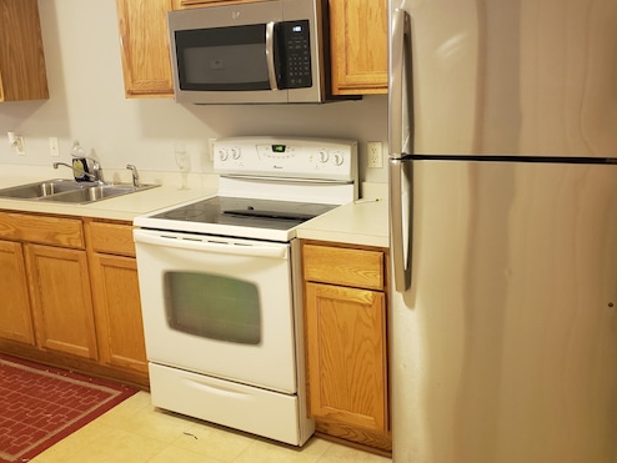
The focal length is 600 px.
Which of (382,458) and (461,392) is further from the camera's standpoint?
(382,458)

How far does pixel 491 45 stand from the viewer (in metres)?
1.61

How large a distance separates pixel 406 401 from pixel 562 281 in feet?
2.12

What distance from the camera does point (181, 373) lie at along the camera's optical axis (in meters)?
2.60

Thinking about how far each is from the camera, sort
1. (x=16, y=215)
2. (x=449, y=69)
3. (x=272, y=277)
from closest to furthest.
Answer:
(x=449, y=69), (x=272, y=277), (x=16, y=215)

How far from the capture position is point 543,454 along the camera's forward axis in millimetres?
1819

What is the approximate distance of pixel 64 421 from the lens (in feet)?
8.87

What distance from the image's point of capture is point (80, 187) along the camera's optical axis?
11.2ft

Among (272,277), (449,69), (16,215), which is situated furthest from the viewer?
(16,215)

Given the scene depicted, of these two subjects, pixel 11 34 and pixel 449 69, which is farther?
pixel 11 34

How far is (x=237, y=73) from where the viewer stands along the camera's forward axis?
8.10 feet

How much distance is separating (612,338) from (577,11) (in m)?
0.89

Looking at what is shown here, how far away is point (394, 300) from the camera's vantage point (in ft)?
6.29

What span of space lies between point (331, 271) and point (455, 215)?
60cm

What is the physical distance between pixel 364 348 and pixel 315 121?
109 cm

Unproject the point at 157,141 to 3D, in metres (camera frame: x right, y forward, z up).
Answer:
(-0.82, 3.25, 0.49)

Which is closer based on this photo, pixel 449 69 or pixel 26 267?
pixel 449 69

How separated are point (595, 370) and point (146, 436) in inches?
70.6

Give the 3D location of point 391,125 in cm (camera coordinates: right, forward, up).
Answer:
(25, 177, 32)

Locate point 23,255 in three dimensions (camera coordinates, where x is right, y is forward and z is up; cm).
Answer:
(-142, 303, -12)

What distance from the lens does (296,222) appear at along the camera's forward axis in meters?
2.39

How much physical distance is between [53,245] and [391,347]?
1.78 m

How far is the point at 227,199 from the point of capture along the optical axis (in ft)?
9.54
